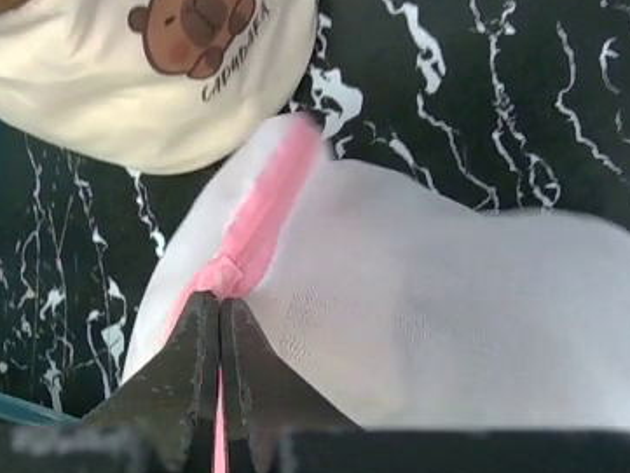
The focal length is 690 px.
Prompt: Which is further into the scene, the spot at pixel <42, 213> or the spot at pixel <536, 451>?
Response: spot at pixel <42, 213>

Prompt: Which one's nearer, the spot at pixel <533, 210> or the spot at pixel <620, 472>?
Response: spot at pixel <620, 472>

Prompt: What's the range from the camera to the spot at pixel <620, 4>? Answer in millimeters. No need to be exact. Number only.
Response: 356

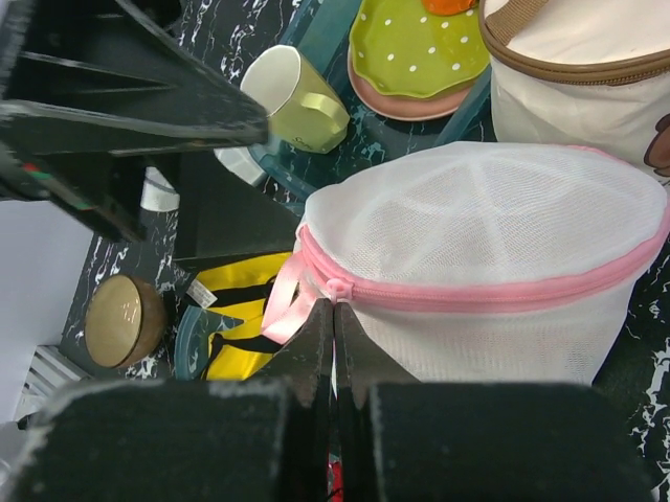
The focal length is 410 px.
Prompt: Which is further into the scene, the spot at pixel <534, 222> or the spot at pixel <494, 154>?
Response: spot at pixel <494, 154>

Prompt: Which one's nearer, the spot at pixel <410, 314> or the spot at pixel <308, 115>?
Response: spot at pixel <410, 314>

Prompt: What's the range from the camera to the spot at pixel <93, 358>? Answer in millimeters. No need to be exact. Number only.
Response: 556

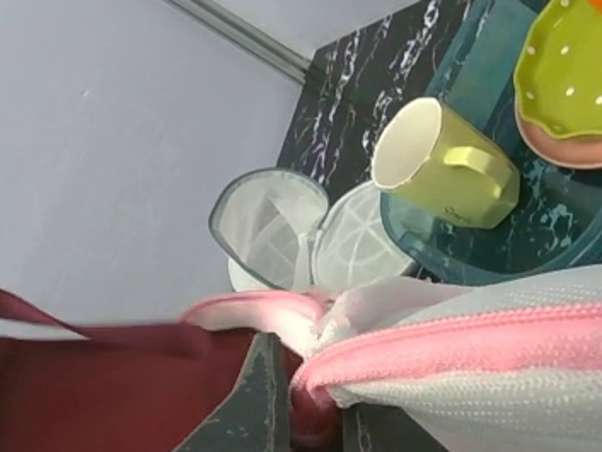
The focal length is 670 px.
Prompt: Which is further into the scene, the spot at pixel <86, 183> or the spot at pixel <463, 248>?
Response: spot at pixel <86, 183>

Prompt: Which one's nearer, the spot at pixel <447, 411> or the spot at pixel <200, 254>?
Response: spot at pixel <447, 411>

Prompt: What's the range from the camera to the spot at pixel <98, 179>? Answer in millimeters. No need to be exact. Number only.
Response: 919

